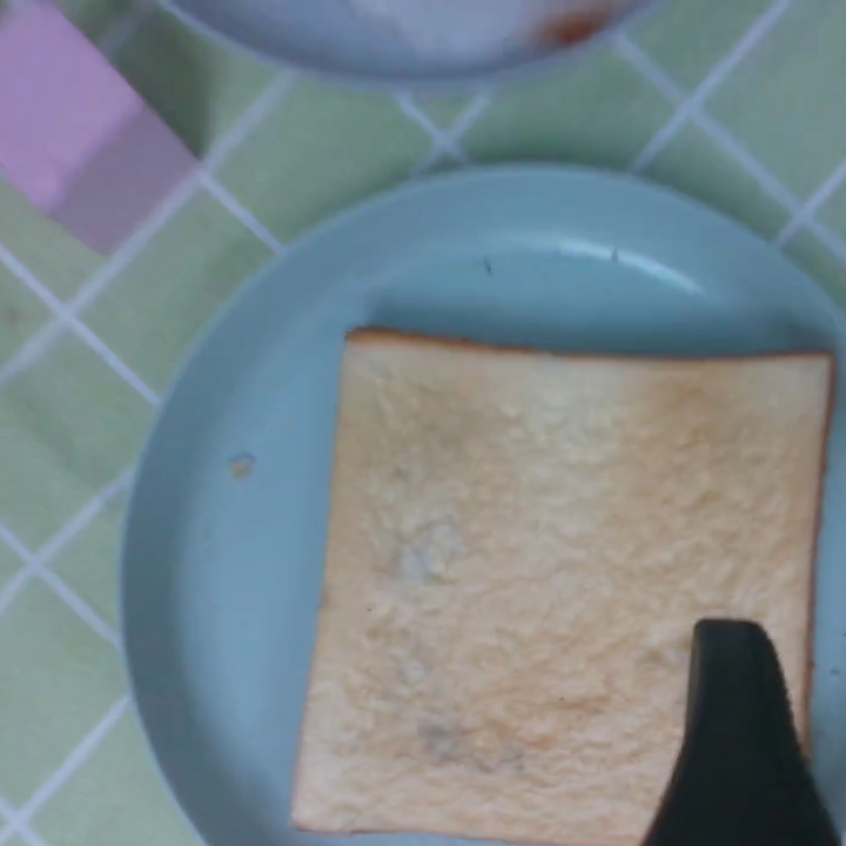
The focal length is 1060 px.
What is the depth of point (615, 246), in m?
0.268
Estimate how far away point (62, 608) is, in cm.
27.0
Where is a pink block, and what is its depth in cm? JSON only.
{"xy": [34, 95], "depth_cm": 24.7}
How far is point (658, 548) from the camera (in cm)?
23.6
